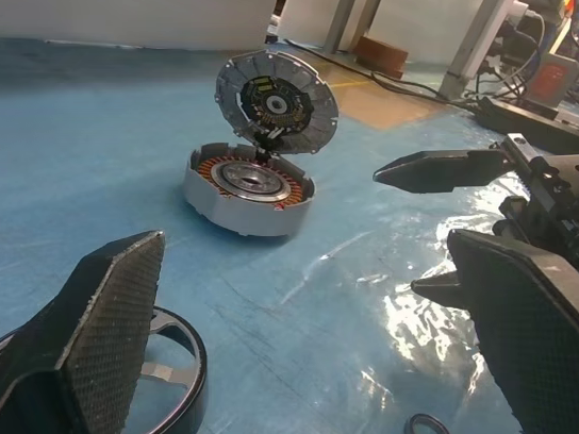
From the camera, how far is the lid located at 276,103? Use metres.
Somewhere near 0.303 metres.
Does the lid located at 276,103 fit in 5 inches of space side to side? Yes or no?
Yes
